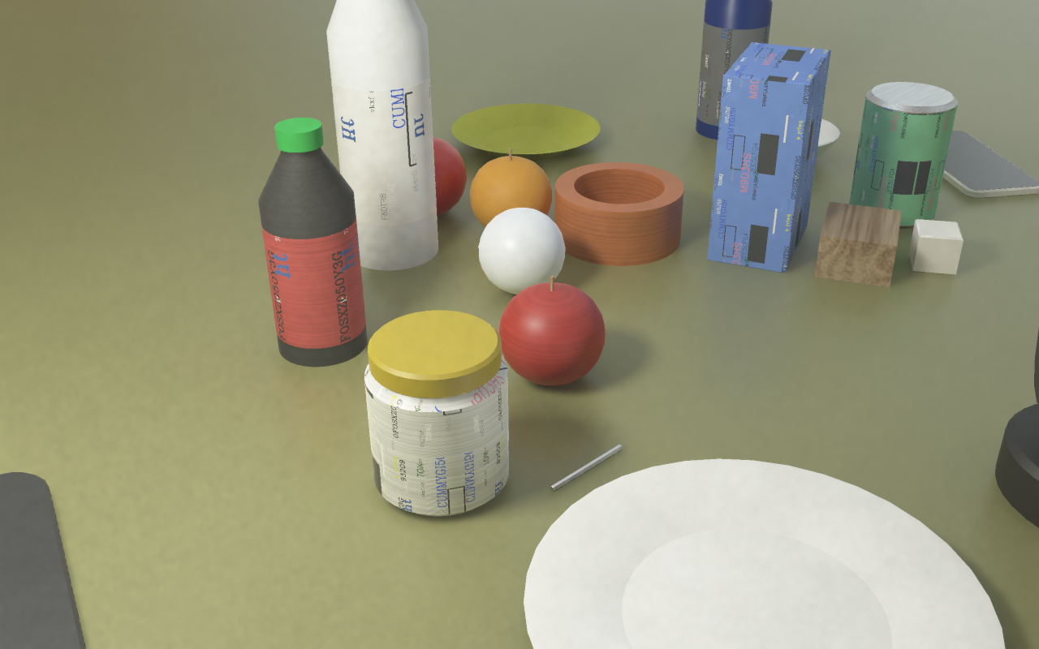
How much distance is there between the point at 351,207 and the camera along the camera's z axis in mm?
721

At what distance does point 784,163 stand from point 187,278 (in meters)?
0.479

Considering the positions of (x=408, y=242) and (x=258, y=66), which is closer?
(x=408, y=242)

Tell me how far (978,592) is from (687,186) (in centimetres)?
56.0

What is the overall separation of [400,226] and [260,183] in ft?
0.798

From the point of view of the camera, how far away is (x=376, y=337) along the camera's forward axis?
23.66 inches

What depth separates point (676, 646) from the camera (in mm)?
525

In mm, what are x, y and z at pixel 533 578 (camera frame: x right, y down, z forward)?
(7, 129, 551)

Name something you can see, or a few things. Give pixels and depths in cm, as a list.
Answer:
- phone (984, 170): 103.5 cm
- jar (437, 412): 57.3 cm

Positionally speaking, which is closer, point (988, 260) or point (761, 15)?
point (988, 260)

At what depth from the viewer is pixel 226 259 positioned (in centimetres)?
90.3

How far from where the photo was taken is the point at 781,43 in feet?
4.764

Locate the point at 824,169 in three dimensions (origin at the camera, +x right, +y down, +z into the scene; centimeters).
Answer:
(29.9, -15.2, 106.4)

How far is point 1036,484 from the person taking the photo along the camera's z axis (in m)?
0.592

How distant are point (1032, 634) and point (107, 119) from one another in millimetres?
1052

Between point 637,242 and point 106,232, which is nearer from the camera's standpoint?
point 637,242

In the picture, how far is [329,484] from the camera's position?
0.642 metres

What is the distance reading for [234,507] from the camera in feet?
2.049
